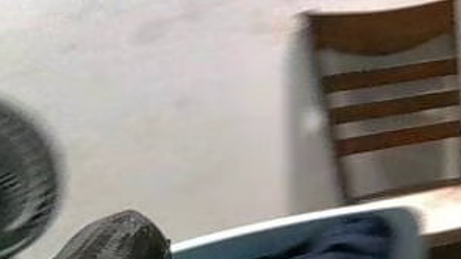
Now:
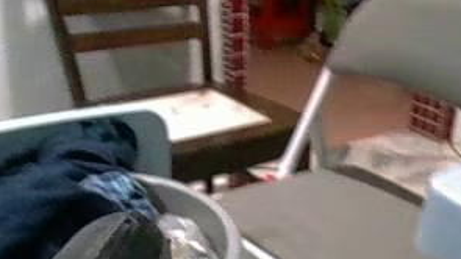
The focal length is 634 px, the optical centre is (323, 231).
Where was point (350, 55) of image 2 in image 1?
out of view
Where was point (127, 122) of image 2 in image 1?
[384, 217]
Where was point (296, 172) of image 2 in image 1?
out of view
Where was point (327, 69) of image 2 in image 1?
out of view
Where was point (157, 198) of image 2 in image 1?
out of view
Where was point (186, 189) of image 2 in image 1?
out of view
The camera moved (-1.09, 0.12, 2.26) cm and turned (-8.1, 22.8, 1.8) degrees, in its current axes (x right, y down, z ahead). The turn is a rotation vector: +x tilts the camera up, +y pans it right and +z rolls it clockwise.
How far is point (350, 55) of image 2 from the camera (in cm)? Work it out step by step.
Match in image 1: out of view, so can't triangulate
Depth by eye ≈ 117.6 cm
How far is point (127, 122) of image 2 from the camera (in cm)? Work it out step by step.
Match in image 1: (384, 217)
Lens distortion: small
Corrected for the turn = (384, 217) rotated by (8.1, -22.8, -1.8) degrees = (122, 125)
Shift in x = 122 - 127 = -5 px, too small to triangulate
Depth by eye ≈ 79.3 cm
